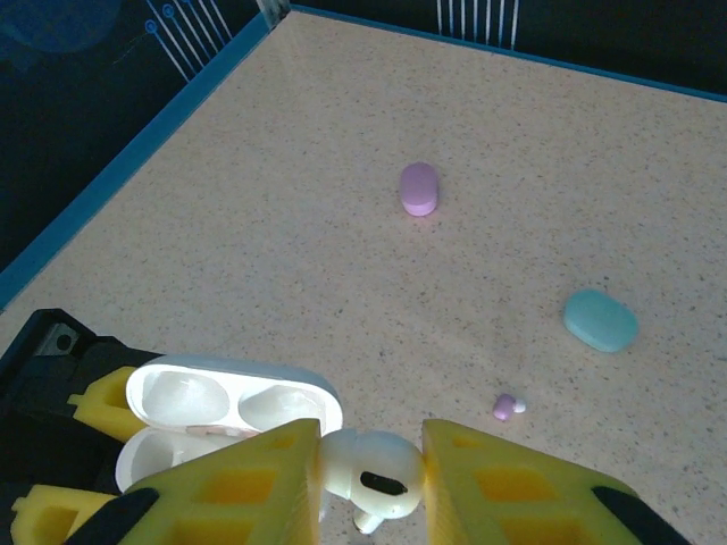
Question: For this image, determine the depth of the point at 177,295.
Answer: The depth is 51.3 cm.

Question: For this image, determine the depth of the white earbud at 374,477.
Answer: The depth is 8.1 cm.

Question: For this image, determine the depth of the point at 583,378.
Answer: The depth is 37.7 cm.

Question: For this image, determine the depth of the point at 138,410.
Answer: The depth is 12.3 cm.

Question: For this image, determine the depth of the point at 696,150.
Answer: The depth is 45.4 cm.

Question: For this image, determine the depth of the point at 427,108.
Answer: The depth is 56.5 cm.

